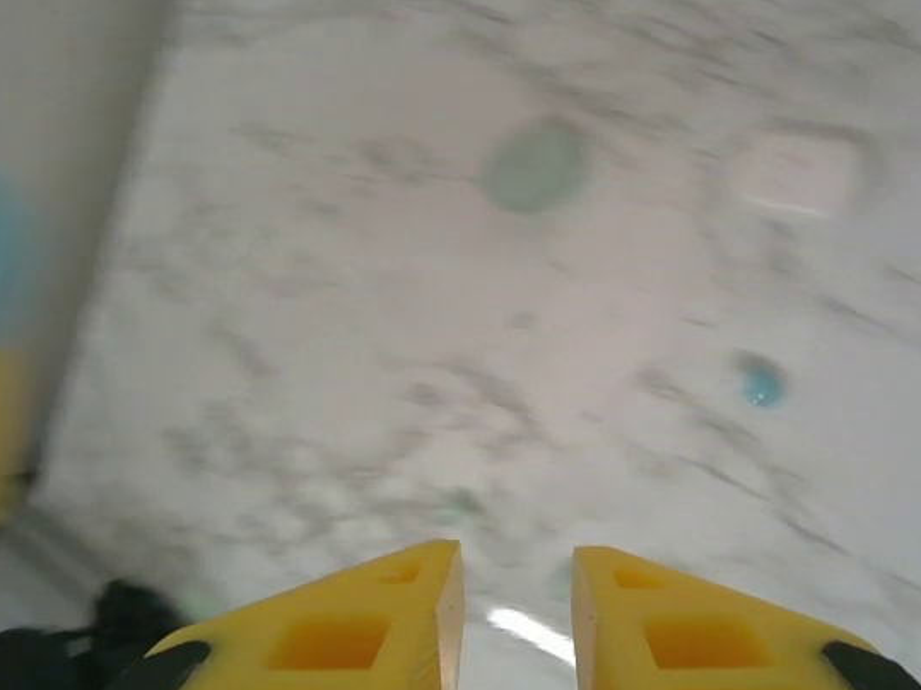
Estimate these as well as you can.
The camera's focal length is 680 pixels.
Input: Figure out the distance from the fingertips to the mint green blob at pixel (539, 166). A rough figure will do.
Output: Looks like 35 cm.
